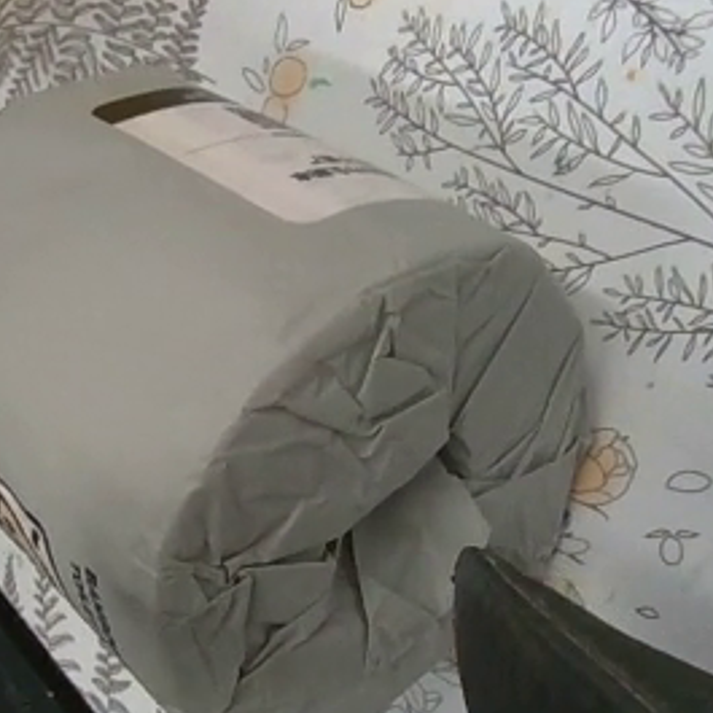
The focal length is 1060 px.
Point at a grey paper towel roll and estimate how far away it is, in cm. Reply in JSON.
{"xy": [238, 372], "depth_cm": 15.3}
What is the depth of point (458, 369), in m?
0.174
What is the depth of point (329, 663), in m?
0.187
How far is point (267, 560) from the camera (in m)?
0.166
